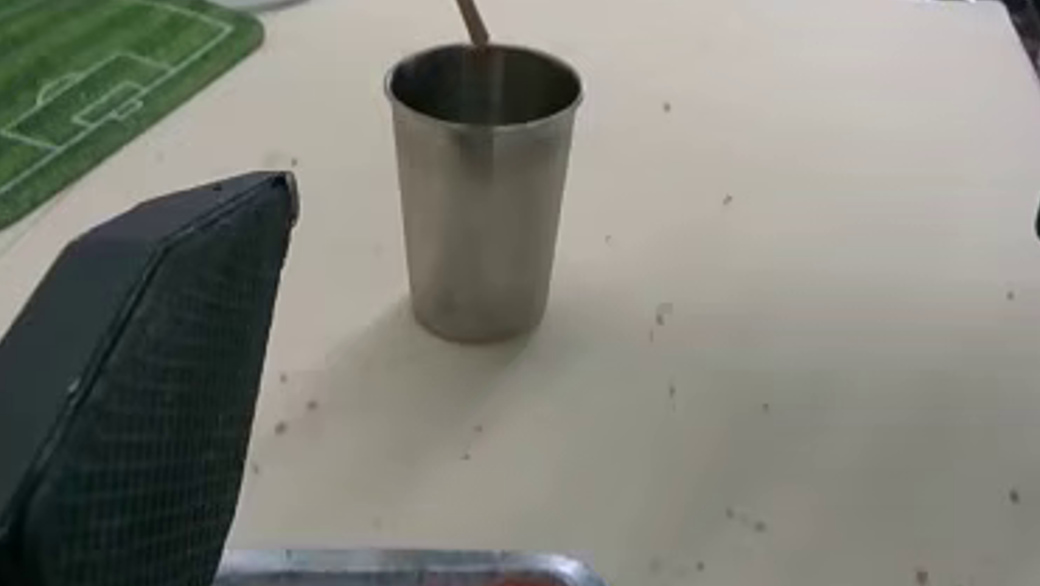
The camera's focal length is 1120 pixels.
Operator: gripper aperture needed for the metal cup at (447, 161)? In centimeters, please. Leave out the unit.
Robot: 4.9
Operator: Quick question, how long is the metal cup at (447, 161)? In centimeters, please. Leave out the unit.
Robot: 9.5
